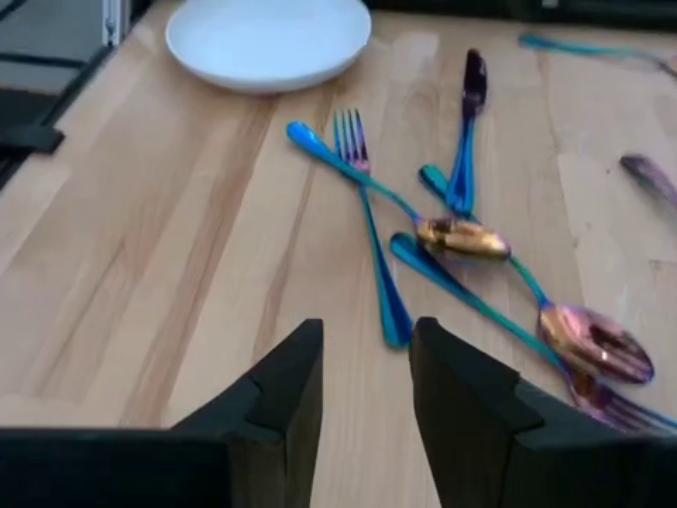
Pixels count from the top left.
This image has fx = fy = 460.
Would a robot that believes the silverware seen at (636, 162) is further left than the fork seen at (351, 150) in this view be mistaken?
yes
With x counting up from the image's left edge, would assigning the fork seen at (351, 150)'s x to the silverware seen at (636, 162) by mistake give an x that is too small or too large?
too small
